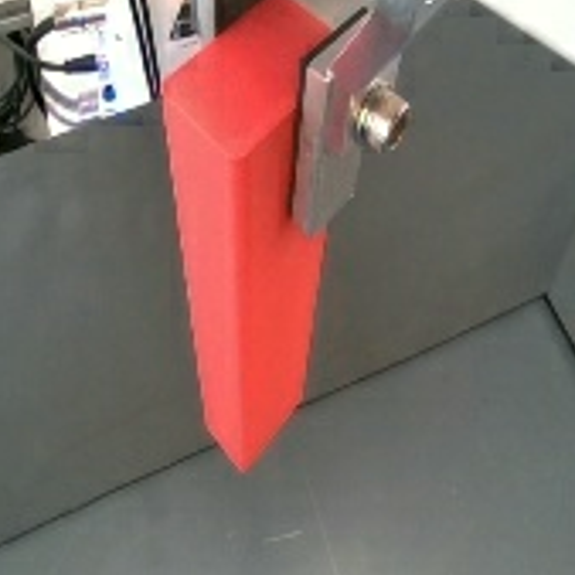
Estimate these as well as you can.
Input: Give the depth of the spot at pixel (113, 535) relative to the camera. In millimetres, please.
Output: 401mm.
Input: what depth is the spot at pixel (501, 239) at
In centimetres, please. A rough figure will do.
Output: 47cm.
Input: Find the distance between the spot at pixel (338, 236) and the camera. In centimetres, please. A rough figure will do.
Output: 41cm.
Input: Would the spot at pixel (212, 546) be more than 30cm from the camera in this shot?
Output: Yes.
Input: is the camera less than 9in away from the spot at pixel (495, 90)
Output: No.
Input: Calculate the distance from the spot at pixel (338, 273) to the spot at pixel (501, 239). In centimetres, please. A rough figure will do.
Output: 15cm.
